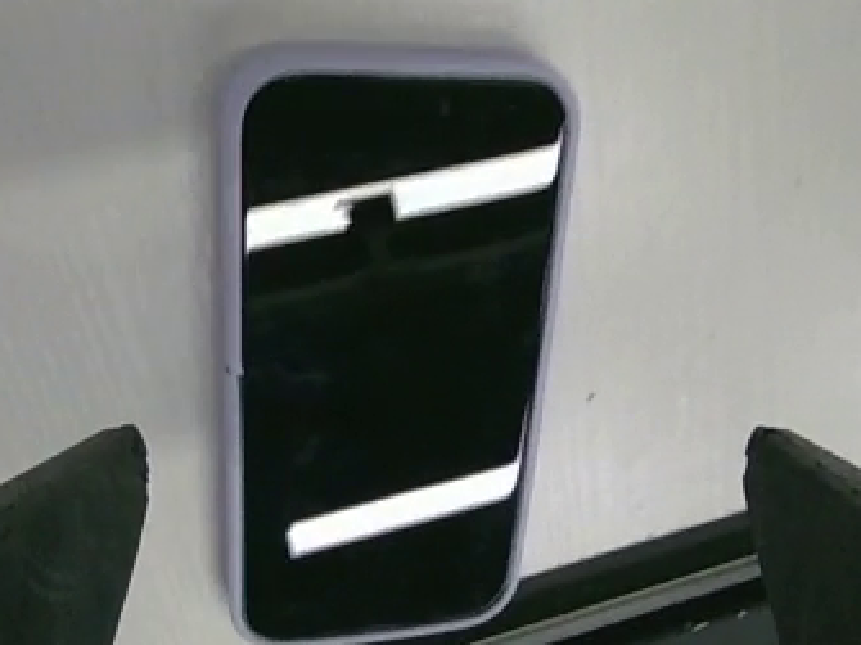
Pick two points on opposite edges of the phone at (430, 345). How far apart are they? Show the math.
Actual span ~ 7.4 cm
Endpoints: (227, 345), (546, 345)
Span in pixels = 546 - 227 = 319 px
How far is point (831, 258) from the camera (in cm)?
26.6
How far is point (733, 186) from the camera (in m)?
0.247
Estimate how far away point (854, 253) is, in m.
0.267
